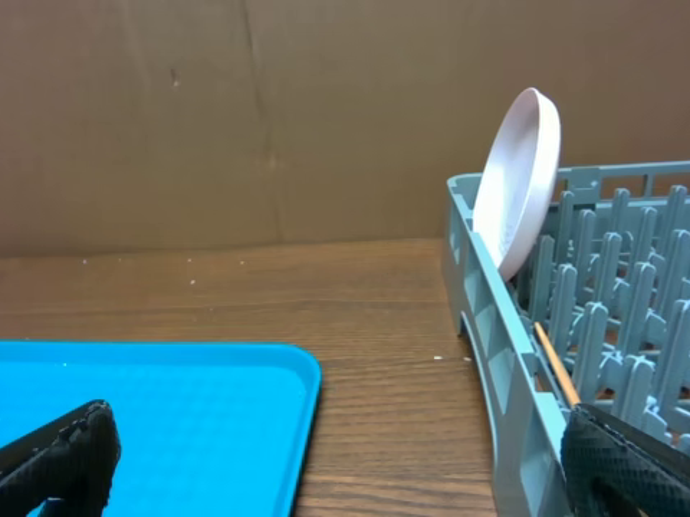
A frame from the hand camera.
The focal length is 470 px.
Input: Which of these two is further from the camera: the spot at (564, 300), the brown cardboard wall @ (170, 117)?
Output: brown cardboard wall @ (170, 117)
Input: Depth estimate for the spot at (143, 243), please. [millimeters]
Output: 664
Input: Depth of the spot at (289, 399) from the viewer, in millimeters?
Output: 364
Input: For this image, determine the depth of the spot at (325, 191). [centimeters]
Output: 61.3
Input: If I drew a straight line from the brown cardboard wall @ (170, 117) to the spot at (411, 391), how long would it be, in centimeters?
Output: 45.0
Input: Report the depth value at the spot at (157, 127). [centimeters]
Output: 59.1
